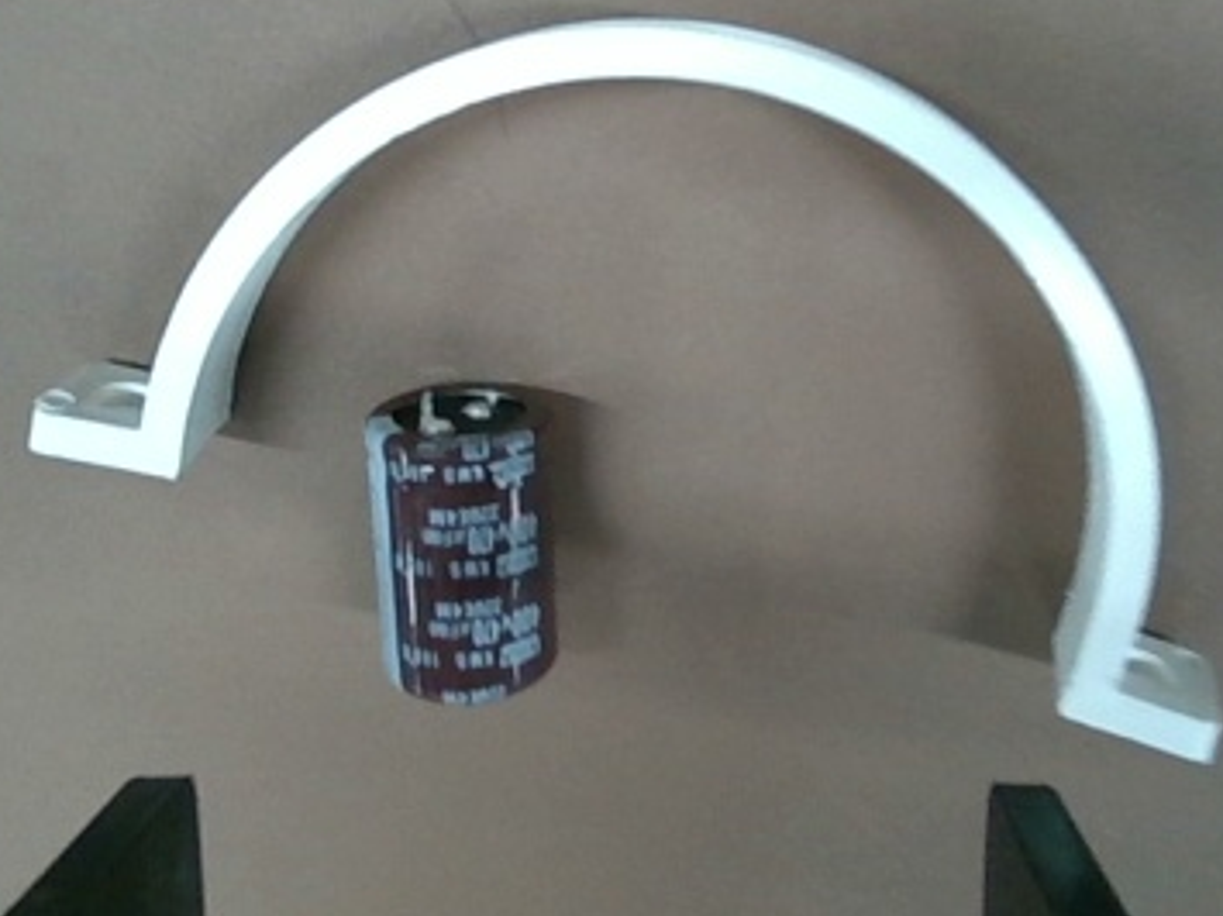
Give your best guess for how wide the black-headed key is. Not in view.
Point to a dark brown electrolytic capacitor. (466, 549)
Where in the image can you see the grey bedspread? No grey bedspread visible.
